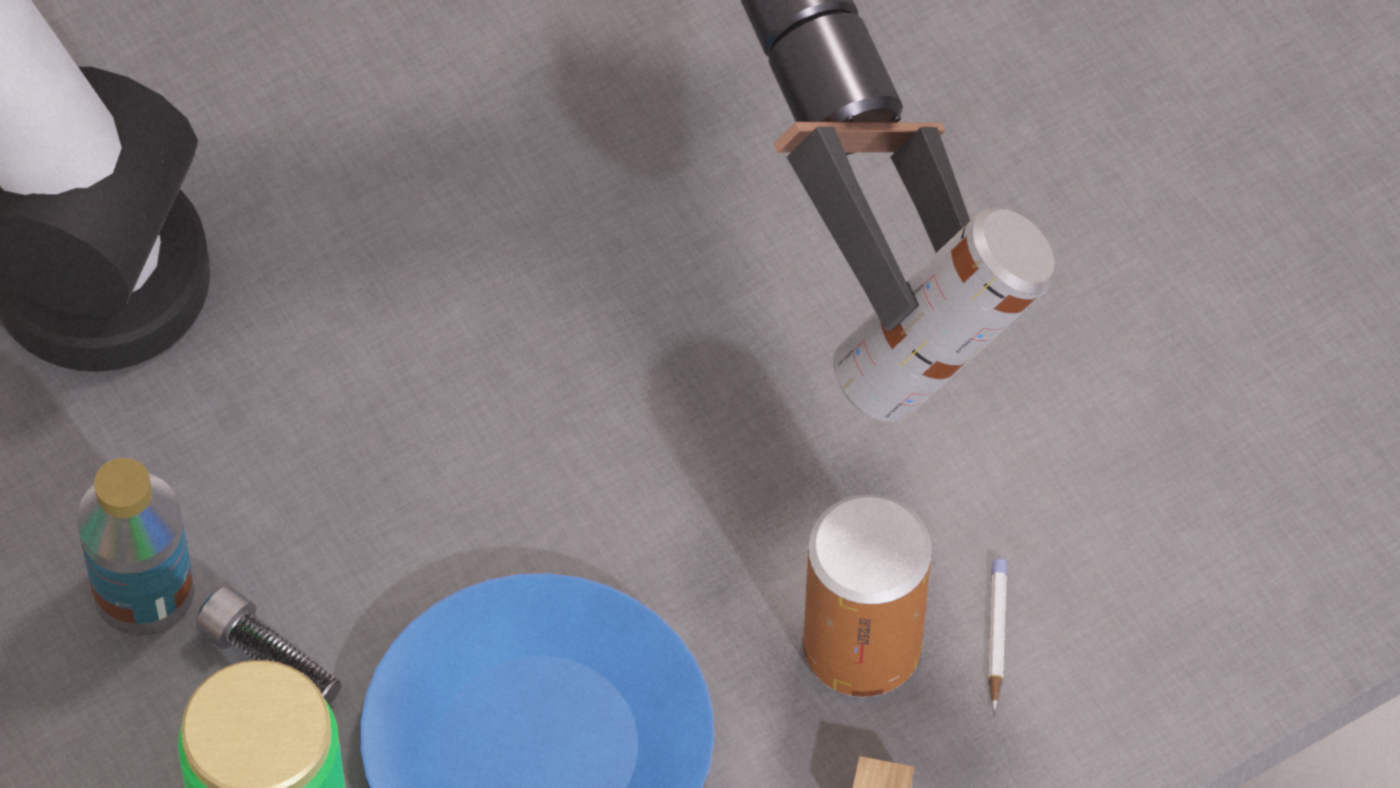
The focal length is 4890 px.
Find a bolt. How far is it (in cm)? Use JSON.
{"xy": [256, 639], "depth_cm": 269.6}
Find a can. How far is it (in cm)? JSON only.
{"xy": [866, 595], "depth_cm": 260.1}
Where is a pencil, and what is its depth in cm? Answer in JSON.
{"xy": [997, 627], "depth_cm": 272.0}
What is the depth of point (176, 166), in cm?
274.7
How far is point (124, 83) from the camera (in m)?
2.73
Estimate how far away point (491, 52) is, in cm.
291.5
